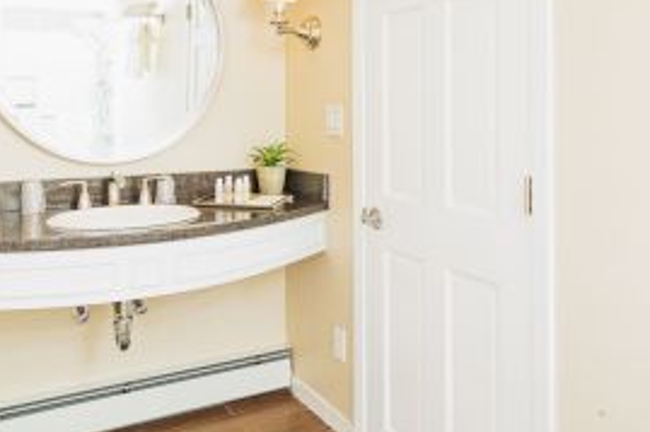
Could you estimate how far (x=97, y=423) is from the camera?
2653 millimetres

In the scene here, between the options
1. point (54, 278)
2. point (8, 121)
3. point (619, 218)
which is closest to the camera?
point (619, 218)

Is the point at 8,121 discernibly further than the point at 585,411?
Yes

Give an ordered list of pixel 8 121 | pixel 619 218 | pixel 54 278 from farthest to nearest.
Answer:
pixel 8 121, pixel 54 278, pixel 619 218

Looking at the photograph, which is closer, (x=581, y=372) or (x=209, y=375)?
(x=581, y=372)

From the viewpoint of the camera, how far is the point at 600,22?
1.48 m

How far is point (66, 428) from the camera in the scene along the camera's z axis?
260cm

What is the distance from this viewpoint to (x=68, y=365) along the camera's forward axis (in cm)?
265

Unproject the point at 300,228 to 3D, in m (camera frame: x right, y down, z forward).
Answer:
(-0.10, 0.03, 2.54)

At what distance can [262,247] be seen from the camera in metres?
2.41

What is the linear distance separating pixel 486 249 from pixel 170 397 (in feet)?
5.06

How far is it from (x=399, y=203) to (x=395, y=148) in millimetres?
185

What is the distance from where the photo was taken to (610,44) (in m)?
1.47

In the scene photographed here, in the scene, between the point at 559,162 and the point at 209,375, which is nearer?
the point at 559,162

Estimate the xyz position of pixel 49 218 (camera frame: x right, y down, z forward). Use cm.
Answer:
(-101, 0, 238)

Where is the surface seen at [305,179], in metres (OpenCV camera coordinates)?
(-0.09, -0.16, 2.73)

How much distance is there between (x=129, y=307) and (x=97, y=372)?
0.41m

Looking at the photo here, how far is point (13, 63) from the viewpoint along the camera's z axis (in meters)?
2.43

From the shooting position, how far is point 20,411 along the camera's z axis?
2.51 meters

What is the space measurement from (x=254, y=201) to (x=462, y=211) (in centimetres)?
100

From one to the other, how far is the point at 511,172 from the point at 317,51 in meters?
1.12

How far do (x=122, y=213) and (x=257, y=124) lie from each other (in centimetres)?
72

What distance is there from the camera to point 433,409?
7.12 feet
